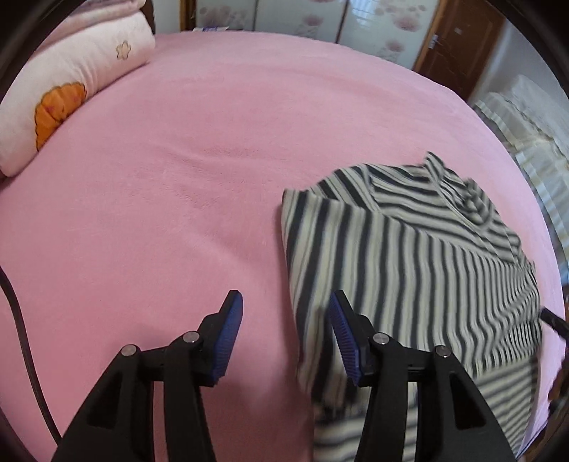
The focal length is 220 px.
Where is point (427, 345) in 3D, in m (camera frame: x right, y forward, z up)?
(0.126, 0.142, -0.092)

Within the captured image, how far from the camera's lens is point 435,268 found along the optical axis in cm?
17.8

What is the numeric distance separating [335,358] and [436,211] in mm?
215

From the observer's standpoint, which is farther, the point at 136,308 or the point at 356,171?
the point at 356,171

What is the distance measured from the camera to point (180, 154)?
241 mm

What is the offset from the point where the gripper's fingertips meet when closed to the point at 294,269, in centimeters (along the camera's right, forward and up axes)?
(1.0, 3.3, 1.3)

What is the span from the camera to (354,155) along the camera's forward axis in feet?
0.883

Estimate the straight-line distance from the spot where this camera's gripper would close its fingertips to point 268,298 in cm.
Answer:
3.6

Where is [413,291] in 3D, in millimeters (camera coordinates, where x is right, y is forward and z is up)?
(116, 165, -46)

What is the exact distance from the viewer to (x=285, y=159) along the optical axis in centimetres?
24.8

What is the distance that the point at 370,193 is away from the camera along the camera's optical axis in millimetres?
216

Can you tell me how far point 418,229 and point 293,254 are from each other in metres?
0.142

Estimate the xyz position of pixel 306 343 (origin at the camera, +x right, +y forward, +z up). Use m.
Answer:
(0.016, 0.135, -0.070)

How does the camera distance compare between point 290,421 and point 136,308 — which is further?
point 136,308

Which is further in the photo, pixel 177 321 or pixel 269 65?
pixel 269 65

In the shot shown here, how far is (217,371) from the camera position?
0.214 ft

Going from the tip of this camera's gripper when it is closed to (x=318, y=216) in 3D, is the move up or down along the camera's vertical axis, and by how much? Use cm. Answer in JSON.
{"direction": "up", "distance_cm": 5.5}

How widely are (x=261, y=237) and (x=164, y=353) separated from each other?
135mm

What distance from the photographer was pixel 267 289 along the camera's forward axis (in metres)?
0.167

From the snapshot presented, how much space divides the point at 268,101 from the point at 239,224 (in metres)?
0.269

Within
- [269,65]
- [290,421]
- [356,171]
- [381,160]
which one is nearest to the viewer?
[290,421]

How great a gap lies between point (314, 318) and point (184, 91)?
0.480 meters

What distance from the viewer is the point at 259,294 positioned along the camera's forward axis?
16.5cm

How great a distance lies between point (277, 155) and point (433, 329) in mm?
253

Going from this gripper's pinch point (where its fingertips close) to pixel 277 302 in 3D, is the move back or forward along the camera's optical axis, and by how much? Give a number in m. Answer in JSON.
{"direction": "forward", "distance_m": 0.033}

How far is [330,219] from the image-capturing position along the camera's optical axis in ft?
0.615

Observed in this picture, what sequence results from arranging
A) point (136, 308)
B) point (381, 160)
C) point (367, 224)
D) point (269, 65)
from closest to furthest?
point (136, 308), point (367, 224), point (381, 160), point (269, 65)
